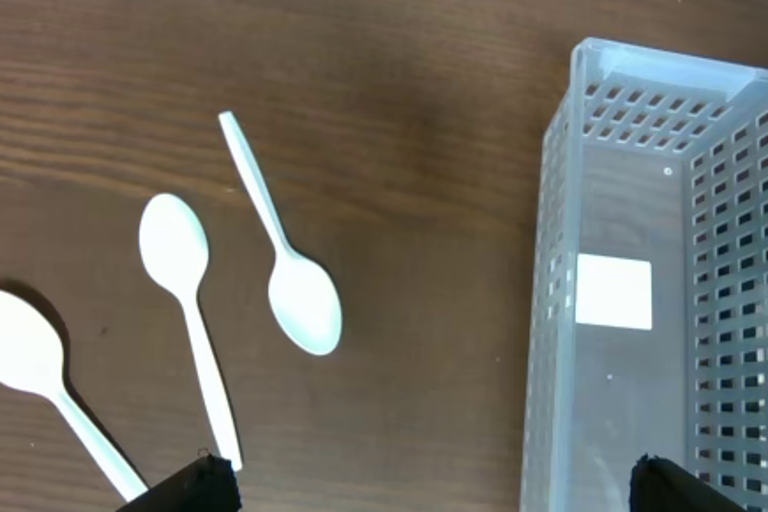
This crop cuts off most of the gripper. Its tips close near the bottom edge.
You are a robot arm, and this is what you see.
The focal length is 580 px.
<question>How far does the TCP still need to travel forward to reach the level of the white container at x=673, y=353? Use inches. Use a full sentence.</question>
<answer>The along-axis distance from the fingertips to the white container at x=673, y=353 works out to 9.5 inches.</answer>
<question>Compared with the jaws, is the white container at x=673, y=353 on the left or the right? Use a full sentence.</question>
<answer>With respect to the fingers, the white container at x=673, y=353 is located on the right.</answer>
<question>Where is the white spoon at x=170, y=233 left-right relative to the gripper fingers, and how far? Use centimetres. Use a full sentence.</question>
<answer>To line the gripper up with the white spoon at x=170, y=233, it needs to move 15.3 centimetres left.</answer>
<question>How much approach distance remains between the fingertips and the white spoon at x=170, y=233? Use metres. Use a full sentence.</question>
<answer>Ignoring sideways offset, the white spoon at x=170, y=233 is ahead of the fingertips along the gripper's axis by 0.247 metres.</answer>
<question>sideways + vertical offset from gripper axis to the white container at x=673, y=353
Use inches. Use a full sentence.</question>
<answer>Aligning the claw with the white container at x=673, y=353 in the gripper frame takes 6.2 inches right and 5.1 inches down.</answer>
